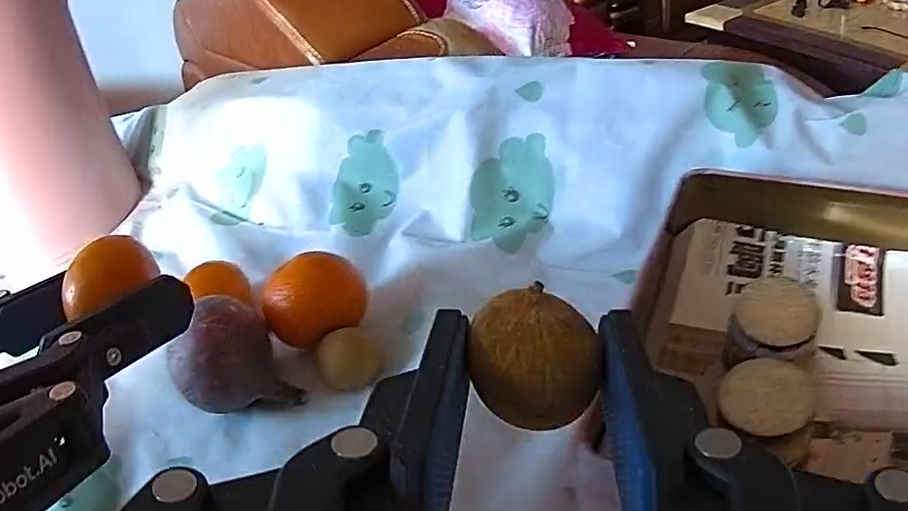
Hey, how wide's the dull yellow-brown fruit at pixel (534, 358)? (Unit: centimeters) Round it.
around 3 centimeters
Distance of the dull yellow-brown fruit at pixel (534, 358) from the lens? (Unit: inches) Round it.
around 4 inches
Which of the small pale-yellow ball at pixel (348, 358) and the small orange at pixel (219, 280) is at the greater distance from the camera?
the small orange
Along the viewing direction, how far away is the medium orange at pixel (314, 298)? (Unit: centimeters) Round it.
around 23 centimeters
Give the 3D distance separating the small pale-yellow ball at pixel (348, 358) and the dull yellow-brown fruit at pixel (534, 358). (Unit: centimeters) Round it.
around 14 centimeters
